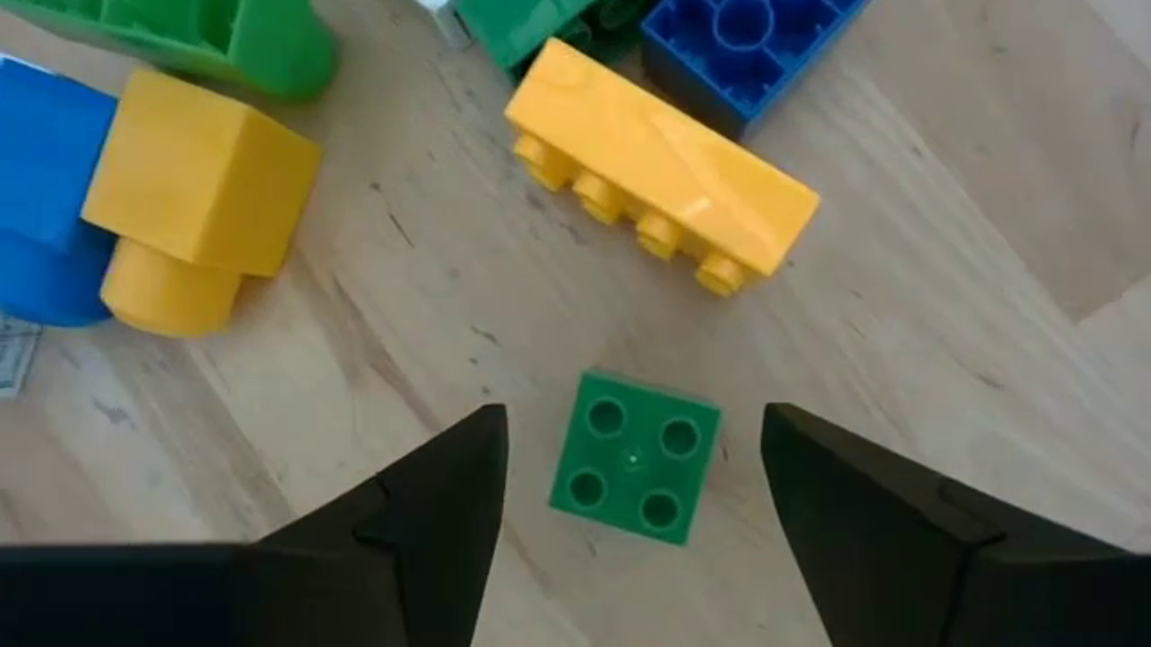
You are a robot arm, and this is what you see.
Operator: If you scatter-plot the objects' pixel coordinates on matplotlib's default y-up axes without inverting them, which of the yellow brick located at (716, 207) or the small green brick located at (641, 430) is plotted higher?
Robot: the small green brick
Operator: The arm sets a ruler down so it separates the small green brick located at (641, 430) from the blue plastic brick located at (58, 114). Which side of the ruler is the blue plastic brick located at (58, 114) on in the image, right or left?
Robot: left
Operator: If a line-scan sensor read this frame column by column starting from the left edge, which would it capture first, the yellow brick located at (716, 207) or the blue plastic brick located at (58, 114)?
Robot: the blue plastic brick
